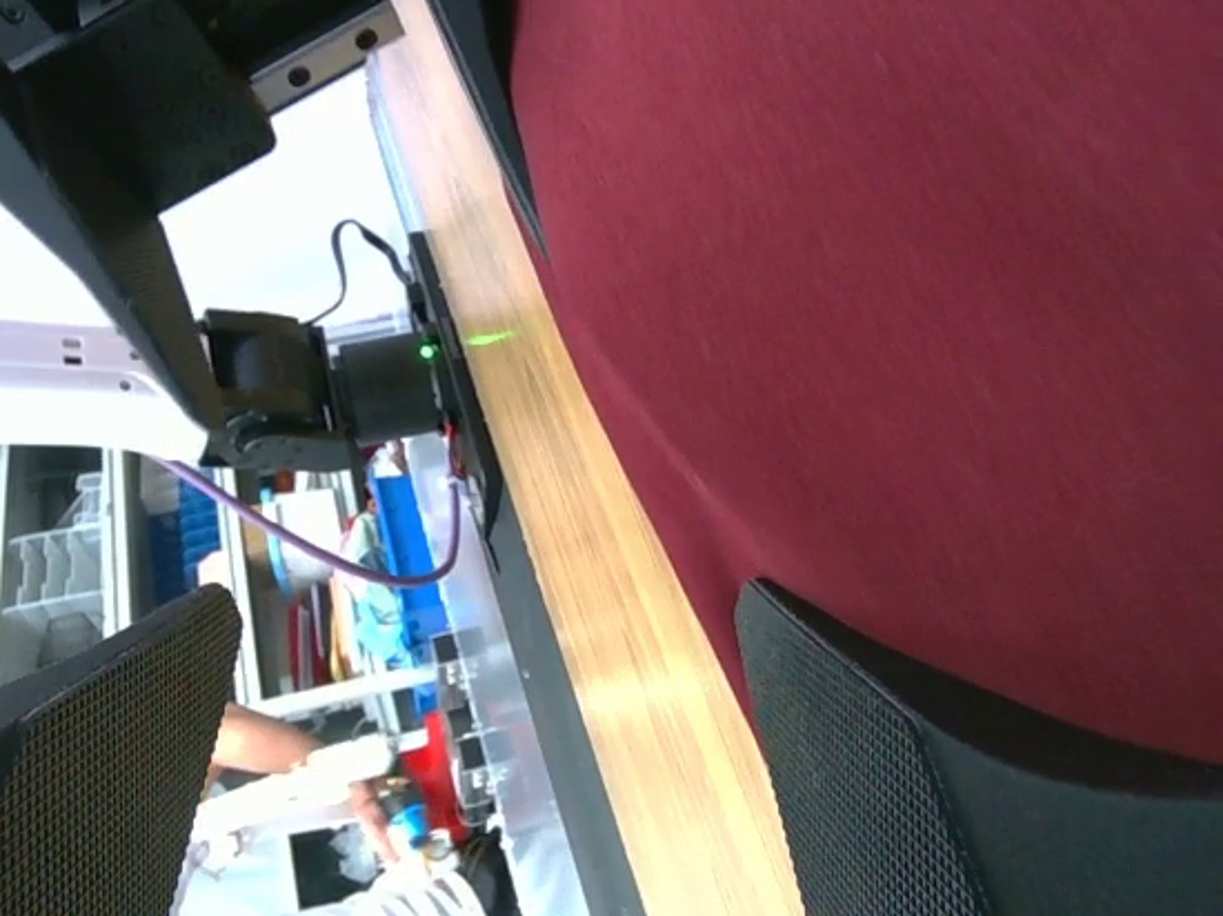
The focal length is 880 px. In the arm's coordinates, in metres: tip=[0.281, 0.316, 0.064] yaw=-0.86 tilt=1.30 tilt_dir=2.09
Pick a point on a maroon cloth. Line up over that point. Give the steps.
Maroon cloth: pixel (879, 198)
Going straight down, the gripper lands at: (708, 549)
Gap right in the picture ≈ 0.017 m
Gap up in the picture ≈ 0.071 m
Picture right, in the arm's axes = (cos(yaw), sin(yaw)) = (cos(-0.86), sin(-0.86)) = (0.652, -0.758)
Picture up, in the arm's axes = (-sin(yaw), cos(yaw)) = (0.758, 0.652)
Move = gap right × picture right + gap up × picture up = 0.017 × (0.652, -0.758) + 0.071 × (0.758, 0.652) = (0.065, 0.033) m
Goal = tip + move = (0.281, 0.316) + (0.065, 0.033) = (0.346, 0.349) m
Distance to move = √(0.065² + 0.033²) = 0.073 m
Lined up to begin with (within 0.02 m)? 0.073 ≥ 0.02, so no
